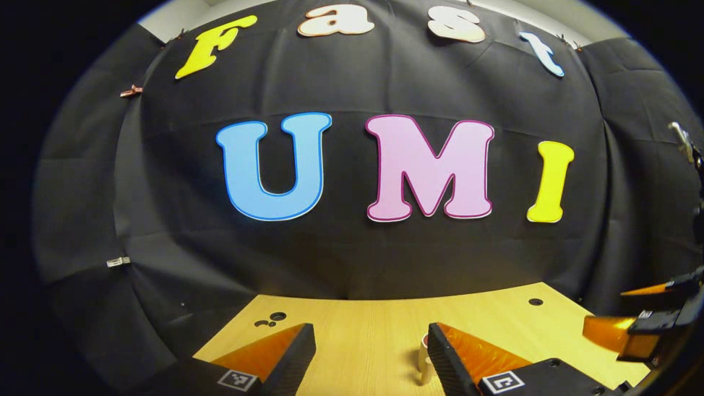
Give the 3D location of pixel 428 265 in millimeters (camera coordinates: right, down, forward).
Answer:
(220, 220, 617)

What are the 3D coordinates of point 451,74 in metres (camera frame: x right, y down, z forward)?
(0.265, -0.413, 0.528)

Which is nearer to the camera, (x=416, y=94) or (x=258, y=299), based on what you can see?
(x=416, y=94)

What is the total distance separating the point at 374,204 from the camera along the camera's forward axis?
1.949ft

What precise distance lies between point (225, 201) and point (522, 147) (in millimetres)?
888

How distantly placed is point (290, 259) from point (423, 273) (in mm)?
394

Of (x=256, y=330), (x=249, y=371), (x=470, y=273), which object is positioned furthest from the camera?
(x=470, y=273)

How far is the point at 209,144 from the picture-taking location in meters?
0.586

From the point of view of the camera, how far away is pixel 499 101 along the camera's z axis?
1.716ft

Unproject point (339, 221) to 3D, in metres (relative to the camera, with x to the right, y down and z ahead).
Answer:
(-0.034, 0.070, 0.610)

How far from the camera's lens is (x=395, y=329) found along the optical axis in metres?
0.496

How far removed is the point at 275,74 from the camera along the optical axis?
55.9 cm

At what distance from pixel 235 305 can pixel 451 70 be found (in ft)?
3.579

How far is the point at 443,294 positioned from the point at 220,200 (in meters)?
0.763

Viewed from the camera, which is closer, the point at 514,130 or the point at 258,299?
the point at 514,130

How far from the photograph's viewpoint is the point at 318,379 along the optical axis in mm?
320

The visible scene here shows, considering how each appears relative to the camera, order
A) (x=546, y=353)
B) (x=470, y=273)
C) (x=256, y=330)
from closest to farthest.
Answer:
(x=546, y=353) → (x=256, y=330) → (x=470, y=273)

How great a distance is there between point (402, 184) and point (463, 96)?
1.120 ft

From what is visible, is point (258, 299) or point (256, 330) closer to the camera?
point (256, 330)

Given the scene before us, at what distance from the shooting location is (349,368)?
0.355 meters

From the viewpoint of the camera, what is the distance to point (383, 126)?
1.837ft

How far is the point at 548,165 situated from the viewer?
0.520 m

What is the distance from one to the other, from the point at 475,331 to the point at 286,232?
0.598m
